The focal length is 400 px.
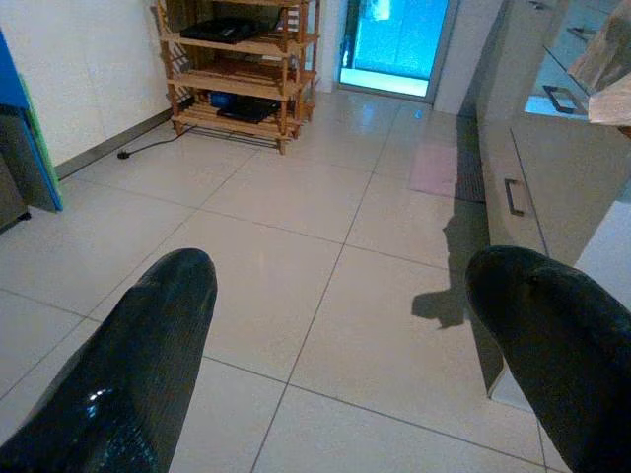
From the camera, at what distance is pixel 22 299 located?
3.322ft

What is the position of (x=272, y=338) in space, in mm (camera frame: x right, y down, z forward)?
(-105, 257, 970)

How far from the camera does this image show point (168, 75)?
1.643 m

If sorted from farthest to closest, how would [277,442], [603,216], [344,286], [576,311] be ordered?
[344,286] > [277,442] > [603,216] > [576,311]

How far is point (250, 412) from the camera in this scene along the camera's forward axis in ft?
2.714

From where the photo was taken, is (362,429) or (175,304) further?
(362,429)

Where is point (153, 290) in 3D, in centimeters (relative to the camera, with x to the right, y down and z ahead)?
(-3.1, 1.1, 7.7)

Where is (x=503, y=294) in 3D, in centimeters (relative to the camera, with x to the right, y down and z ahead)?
(4.1, 1.4, 8.7)

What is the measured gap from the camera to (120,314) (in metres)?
0.072

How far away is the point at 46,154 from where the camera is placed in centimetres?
123.0

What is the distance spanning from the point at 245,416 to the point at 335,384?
20.2 centimetres

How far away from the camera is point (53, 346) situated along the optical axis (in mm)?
913

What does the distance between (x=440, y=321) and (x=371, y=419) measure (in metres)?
0.335

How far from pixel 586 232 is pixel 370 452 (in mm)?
554

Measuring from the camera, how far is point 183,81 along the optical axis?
163.9 cm

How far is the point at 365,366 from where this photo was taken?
927 millimetres

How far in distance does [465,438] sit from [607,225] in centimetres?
50.0

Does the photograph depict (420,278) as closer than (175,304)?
No

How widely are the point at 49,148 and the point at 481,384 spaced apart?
1.470m

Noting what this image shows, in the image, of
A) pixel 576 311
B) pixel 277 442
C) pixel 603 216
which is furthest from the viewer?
pixel 277 442

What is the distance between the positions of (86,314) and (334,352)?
2.020 feet

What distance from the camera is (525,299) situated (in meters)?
0.080

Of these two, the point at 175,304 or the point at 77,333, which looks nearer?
the point at 175,304
